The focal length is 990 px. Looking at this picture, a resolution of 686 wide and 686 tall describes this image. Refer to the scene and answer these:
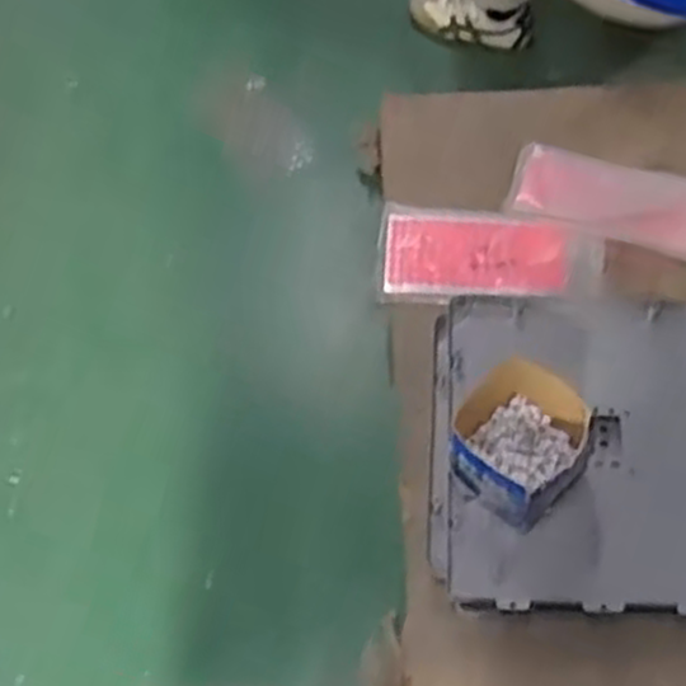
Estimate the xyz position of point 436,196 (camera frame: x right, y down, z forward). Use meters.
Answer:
(0.152, -0.227, 1.617)

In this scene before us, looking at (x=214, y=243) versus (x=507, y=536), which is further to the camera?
(x=214, y=243)

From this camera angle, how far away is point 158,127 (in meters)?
1.74

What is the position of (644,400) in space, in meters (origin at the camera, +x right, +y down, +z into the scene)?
(0.401, 0.079, 1.293)

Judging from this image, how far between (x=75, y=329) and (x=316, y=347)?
0.38 m

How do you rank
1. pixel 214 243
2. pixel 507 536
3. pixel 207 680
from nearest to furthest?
1. pixel 507 536
2. pixel 207 680
3. pixel 214 243

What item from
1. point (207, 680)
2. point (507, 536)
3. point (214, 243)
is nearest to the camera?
point (507, 536)

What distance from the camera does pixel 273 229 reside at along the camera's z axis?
1631mm

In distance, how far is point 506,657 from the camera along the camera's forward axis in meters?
1.18

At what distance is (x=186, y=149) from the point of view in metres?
1.71

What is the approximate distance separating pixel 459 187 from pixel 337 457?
48.2cm

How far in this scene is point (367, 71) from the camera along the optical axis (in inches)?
71.69

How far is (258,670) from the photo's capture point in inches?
53.24

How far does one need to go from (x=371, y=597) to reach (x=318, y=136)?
31.81 inches

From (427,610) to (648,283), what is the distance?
0.59m

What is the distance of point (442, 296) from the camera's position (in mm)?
1455

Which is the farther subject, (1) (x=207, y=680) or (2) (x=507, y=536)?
(1) (x=207, y=680)

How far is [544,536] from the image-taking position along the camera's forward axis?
3.950 ft

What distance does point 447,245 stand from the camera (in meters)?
1.48

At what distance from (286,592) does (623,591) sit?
49.0cm

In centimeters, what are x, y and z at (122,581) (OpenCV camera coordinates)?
(-31.8, 34.8, 141.6)

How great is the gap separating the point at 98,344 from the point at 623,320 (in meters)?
0.79
